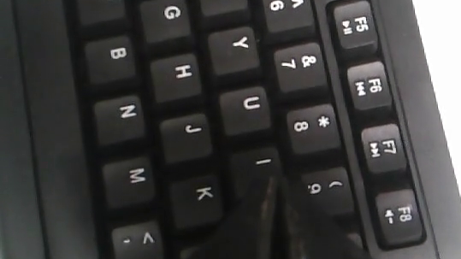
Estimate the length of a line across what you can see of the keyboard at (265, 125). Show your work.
Real size ~ 12.9 cm
Endpoints: (20, 127), (439, 125)
Size in pixels = sqrt((439 - 20)**2 + (127 - 125)**2) = 419 px
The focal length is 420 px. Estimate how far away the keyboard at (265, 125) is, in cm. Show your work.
Distance from the camera = focal length * real size / size in pixels = 420 * 12.9 / 419 = 12.9 cm
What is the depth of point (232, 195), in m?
0.124
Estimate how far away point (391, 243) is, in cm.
12.1
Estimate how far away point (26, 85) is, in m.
0.132
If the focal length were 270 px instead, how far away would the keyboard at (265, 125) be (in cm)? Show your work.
Distance from the camera = focal length * real size / size in pixels = 270 * 12.9 / 419 = 8.3 cm
